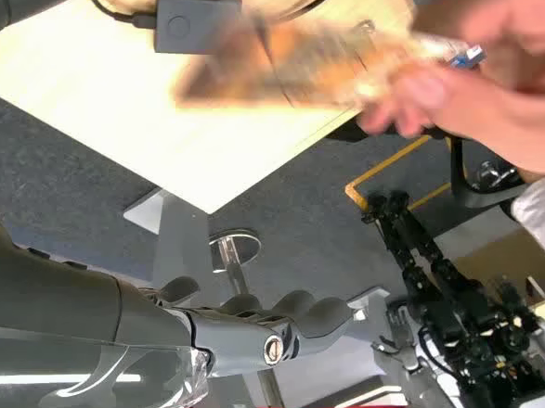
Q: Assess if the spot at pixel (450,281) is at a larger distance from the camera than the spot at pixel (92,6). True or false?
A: True
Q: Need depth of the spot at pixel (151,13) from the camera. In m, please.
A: 0.334 metres
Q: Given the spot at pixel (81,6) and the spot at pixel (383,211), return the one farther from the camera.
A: The spot at pixel (383,211)
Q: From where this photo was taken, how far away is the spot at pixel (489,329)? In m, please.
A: 2.213 metres
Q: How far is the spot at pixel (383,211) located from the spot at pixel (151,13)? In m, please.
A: 2.330 metres
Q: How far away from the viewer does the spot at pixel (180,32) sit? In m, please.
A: 0.339 metres
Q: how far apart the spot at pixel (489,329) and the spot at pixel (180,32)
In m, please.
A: 2.353 metres
